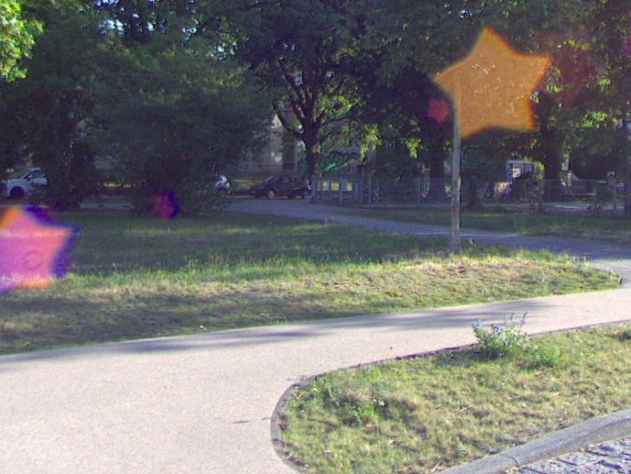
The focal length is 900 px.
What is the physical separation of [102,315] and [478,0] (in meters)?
6.42

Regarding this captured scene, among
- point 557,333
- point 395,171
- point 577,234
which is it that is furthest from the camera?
point 395,171

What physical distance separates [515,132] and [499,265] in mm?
33561

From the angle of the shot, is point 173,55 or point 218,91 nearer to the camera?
point 218,91

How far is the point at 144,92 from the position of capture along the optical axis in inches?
944

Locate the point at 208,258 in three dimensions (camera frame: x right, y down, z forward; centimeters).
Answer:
(-155, 29, 1302)

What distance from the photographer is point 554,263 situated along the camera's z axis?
13.0m

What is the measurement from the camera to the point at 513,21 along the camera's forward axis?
11735 millimetres

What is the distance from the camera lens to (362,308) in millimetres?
9609

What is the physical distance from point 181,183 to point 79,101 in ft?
13.1

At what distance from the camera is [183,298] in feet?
30.6

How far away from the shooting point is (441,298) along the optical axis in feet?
34.1

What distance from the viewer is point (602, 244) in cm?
1650

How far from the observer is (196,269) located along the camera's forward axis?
11809 mm

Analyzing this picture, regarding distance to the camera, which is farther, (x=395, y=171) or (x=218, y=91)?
(x=395, y=171)

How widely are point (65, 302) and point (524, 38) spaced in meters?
8.23

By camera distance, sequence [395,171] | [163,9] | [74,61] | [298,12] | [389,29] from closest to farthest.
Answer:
[389,29]
[74,61]
[163,9]
[298,12]
[395,171]

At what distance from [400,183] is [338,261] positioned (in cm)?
2591

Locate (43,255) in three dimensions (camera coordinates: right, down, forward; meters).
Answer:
(-4.14, 0.26, 13.70)

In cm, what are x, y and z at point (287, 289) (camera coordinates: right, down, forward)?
(-32, 55, 1016)

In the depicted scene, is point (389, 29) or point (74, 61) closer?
point (389, 29)

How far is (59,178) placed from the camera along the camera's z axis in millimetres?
24669

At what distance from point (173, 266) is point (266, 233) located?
18.9 ft
